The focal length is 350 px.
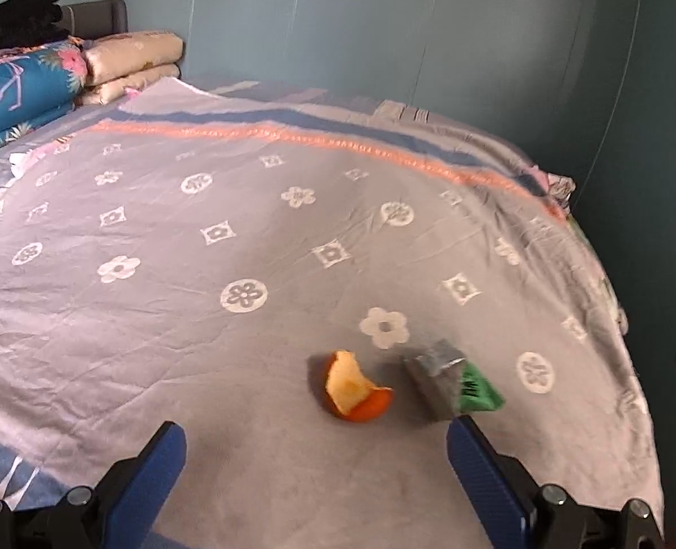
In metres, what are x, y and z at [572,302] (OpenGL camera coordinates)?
(0.310, -0.024, -0.384)

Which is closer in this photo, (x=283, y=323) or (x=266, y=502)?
(x=266, y=502)

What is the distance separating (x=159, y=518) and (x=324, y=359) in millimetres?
174

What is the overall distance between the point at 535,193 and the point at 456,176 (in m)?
0.180

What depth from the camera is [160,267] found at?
32.8 centimetres

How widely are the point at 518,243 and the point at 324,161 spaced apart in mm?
328

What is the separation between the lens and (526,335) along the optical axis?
1.081 feet

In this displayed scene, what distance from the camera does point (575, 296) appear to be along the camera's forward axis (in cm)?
38.6

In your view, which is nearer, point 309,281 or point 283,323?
point 283,323

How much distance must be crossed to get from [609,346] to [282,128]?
654mm

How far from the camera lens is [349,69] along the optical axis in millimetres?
1394

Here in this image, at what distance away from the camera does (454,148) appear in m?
0.684

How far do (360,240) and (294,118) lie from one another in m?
0.416

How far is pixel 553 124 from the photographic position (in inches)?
48.03

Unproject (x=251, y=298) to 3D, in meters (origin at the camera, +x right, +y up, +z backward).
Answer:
(-0.080, -0.021, -0.315)

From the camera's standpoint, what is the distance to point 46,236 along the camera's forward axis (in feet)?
1.125

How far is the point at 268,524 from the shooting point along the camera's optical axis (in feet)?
0.530

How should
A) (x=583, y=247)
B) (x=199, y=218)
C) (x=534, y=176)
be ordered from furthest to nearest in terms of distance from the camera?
(x=534, y=176) → (x=583, y=247) → (x=199, y=218)

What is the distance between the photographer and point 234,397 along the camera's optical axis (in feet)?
0.759

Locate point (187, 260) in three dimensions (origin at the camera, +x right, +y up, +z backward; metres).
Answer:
(-0.158, 0.018, -0.344)

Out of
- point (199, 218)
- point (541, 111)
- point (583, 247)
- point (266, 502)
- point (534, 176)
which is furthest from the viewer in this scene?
point (541, 111)

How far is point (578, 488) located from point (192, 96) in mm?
1054

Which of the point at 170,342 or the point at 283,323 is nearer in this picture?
the point at 170,342
